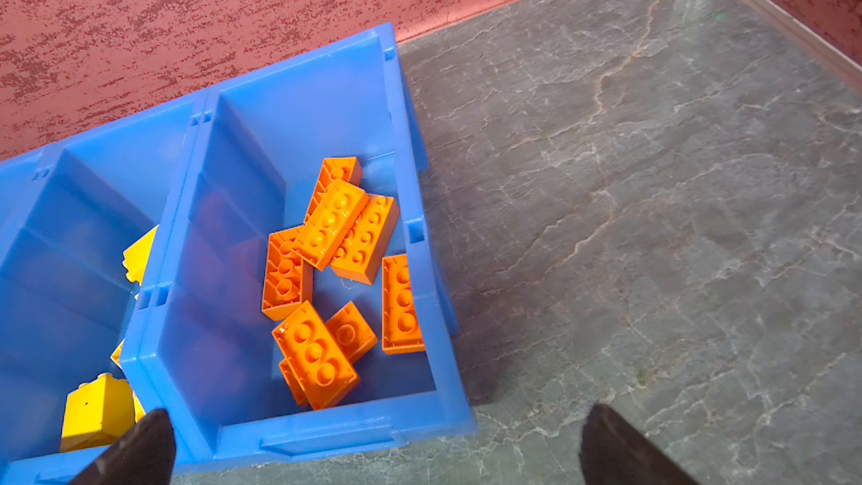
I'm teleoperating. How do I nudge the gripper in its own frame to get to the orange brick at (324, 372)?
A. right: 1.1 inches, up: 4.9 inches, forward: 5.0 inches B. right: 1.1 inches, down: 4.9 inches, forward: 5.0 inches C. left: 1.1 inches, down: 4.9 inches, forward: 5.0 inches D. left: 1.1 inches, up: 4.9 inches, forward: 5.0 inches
C
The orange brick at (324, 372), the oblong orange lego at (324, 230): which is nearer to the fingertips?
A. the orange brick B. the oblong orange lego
A
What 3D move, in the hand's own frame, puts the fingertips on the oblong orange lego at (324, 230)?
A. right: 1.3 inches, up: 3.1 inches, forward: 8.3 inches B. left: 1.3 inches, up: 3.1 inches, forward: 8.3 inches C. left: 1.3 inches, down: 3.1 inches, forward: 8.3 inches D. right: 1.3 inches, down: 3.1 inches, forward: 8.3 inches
C
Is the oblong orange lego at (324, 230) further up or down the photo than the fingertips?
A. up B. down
A
